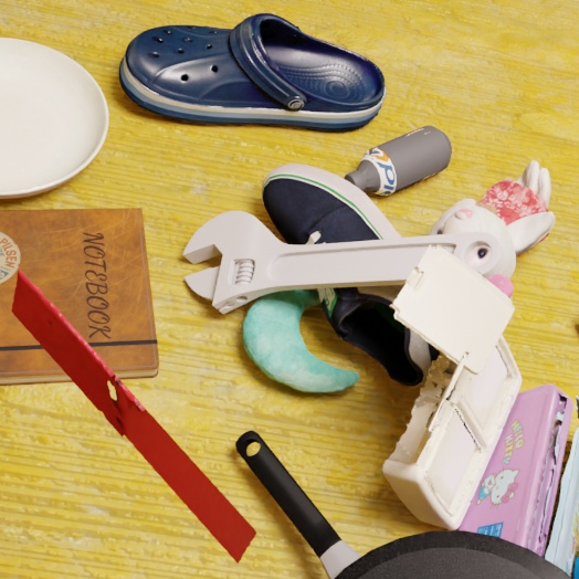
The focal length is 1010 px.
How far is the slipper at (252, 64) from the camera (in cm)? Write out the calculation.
Edges: (119, 64), (385, 81)
Physical size parallel to the image plane ≈ 24.7 cm
Size in pixels = √((385 - 119)² + (81 - 64)²) = 267 px
Distance from the camera = focal length · physical size / size in pixels = 1010 · 24.7 / 267 = 93.4 cm
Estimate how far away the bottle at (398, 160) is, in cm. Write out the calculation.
Edges: (348, 181), (449, 139)
Physical size parallel to the image plane ≈ 10.0 cm
Size in pixels = √((449 - 348)² + (181 - 139)²) = 109 px
Distance from the camera = focal length · physical size / size in pixels = 1010 · 10.0 / 109 = 92.7 cm
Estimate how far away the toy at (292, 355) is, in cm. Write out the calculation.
Edges: (273, 293), (324, 394)
Physical size parallel to the image plane ≈ 9.1 cm
Size in pixels = √((324 - 273)² + (394 - 293)²) = 113 px
Distance from the camera = focal length · physical size / size in pixels = 1010 · 9.1 / 113 = 81.3 cm
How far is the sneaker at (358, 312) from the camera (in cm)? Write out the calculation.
Edges: (292, 163), (419, 383)
Physical size parallel to the image plane ≈ 20.6 cm
Size in pixels = √((419 - 292)² + (383 - 163)²) = 254 px
Distance from the camera = focal length · physical size / size in pixels = 1010 · 20.6 / 254 = 81.9 cm
